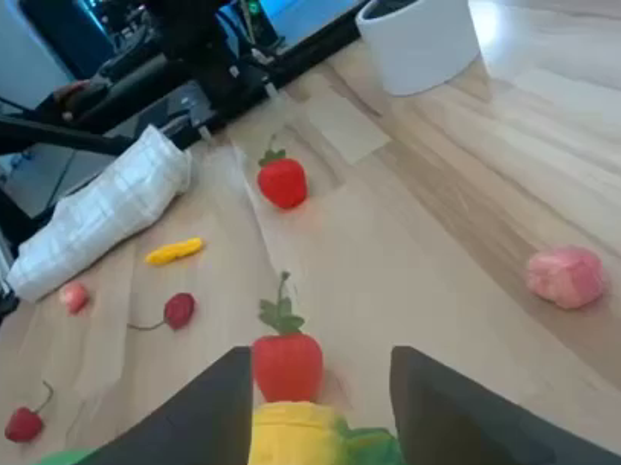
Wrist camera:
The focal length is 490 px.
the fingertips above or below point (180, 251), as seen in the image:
below
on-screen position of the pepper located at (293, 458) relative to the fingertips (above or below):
below
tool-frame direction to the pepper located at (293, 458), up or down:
down
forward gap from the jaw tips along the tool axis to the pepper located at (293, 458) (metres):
0.062
